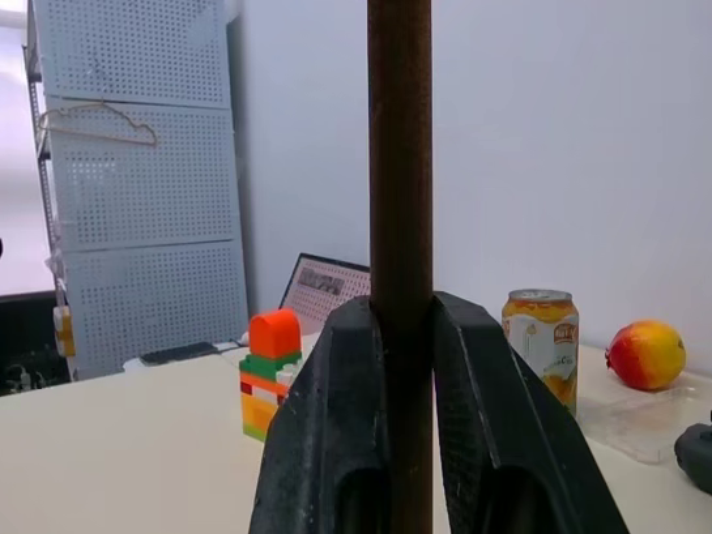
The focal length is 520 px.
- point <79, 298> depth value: 51.4 inches.
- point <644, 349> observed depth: 20.2 inches.
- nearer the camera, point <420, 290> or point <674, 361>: Point <420, 290>.
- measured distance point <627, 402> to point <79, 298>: 49.9 inches.
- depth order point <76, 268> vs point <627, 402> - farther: Point <76, 268>.
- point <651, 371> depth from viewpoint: 20.2 inches.
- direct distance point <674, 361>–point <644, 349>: 1.2 inches.
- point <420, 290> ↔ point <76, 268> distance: 55.1 inches.
